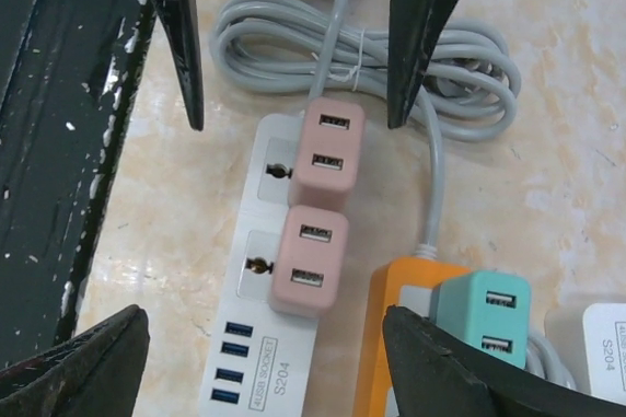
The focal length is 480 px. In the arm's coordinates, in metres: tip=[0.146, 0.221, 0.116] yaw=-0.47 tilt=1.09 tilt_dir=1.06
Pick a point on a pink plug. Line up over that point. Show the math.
Pink plug: pixel (313, 240)
Spot straight below the gripper: (257, 333)
Offset right in the picture ≈ 0.019 m
Offset up in the picture ≈ 0.035 m
Picture right, in the arm's axes = (cos(yaw), sin(yaw)) = (cos(-0.47), sin(-0.47)) = (0.892, -0.453)
Picture up, in the arm's axes = (-sin(yaw), cos(yaw)) = (0.453, 0.892)
Move = offset right × picture right + offset up × picture up = 0.019 × (0.892, -0.453) + 0.035 × (0.453, 0.892) = (0.033, 0.023) m
Target = tip + move = (0.146, 0.221) + (0.033, 0.023) = (0.179, 0.244) m
Length of the move = √(0.033² + 0.023²) = 0.040 m
Lined up already (within 0.02 m)? 0.040 ≥ 0.02, so no
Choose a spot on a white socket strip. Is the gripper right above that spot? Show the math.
White socket strip: pixel (255, 373)
Spot straight below the gripper: (257, 333)
Offset right in the picture ≈ -0.001 m
Offset up in the picture ≈ -0.018 m
Picture right, in the arm's axes = (cos(yaw), sin(yaw)) = (cos(-0.47), sin(-0.47)) = (0.892, -0.453)
Picture up, in the arm's axes = (-sin(yaw), cos(yaw)) = (0.453, 0.892)
Move = offset right × picture right + offset up × picture up = -0.001 × (0.892, -0.453) + (-0.018) × (0.453, 0.892) = (-0.009, -0.016) m
Target = tip + move = (0.146, 0.221) + (-0.009, -0.016) = (0.137, 0.205) m
Length of the move = √((-0.009)² + (-0.016)²) = 0.018 m
Lined up (within 0.02 m)? 0.018 < 0.02, so yes
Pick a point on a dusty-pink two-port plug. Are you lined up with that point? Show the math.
Dusty-pink two-port plug: pixel (323, 180)
Spot straight below the gripper: (257, 333)
Offset right in the picture ≈ 0.023 m
Offset up in the picture ≈ 0.059 m
Picture right, in the arm's axes = (cos(yaw), sin(yaw)) = (cos(-0.47), sin(-0.47)) = (0.892, -0.453)
Picture up, in the arm's axes = (-sin(yaw), cos(yaw)) = (0.453, 0.892)
Move = offset right × picture right + offset up × picture up = 0.023 × (0.892, -0.453) + 0.059 × (0.453, 0.892) = (0.047, 0.042) m
Target = tip + move = (0.146, 0.221) + (0.047, 0.042) = (0.193, 0.263) m
Length of the move = √(0.047² + 0.042²) = 0.063 m
Lined up (within 0.02 m)? 0.063 ≥ 0.02, so no
